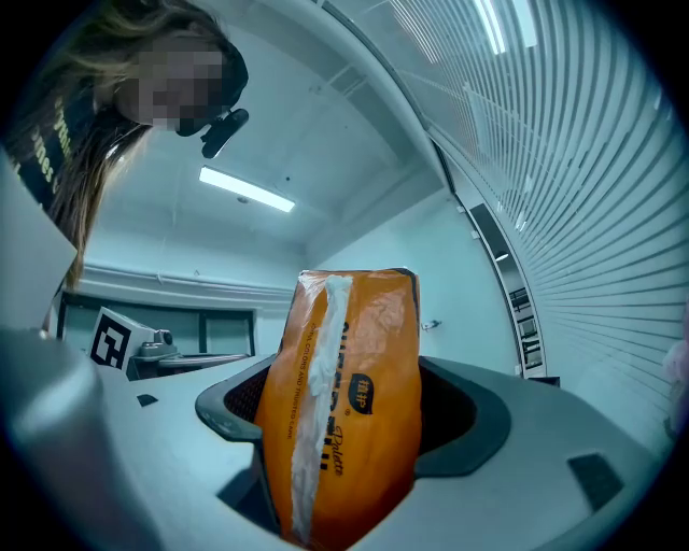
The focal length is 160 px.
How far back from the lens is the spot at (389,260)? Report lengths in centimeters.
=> 217.8
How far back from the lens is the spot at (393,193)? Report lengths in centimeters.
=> 231.3
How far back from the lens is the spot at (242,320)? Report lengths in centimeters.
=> 270.6
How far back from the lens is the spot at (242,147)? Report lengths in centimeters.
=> 158.6
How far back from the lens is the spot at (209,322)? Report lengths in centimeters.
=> 223.3
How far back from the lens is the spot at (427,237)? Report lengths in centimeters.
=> 181.9
